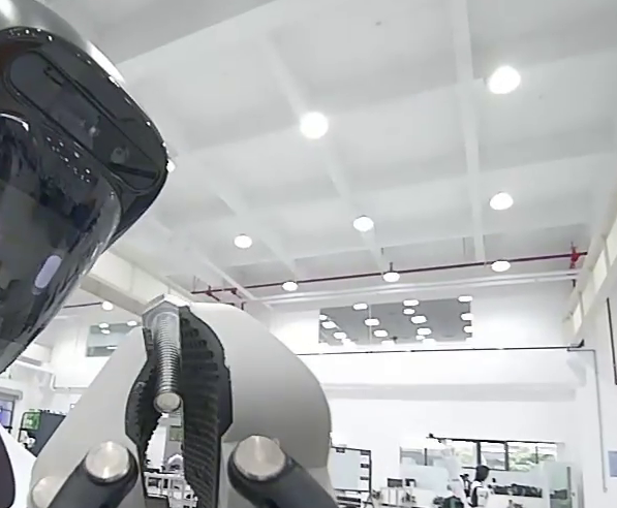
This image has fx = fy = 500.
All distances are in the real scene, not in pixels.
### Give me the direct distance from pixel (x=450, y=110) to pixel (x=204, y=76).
Roughly 2.16 metres in a straight line.

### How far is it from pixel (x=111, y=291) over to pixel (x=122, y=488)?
6.62 metres

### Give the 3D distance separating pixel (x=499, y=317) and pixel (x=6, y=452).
Roughly 7.97 metres in a straight line.

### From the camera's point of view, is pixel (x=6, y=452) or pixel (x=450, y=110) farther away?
I think pixel (x=450, y=110).

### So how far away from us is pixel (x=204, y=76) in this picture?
Estimated at 4.28 metres.

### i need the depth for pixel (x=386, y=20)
4.08 metres.

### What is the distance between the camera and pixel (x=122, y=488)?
I'd estimate 0.07 metres.

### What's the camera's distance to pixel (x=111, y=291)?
About 6.15 metres from the camera.

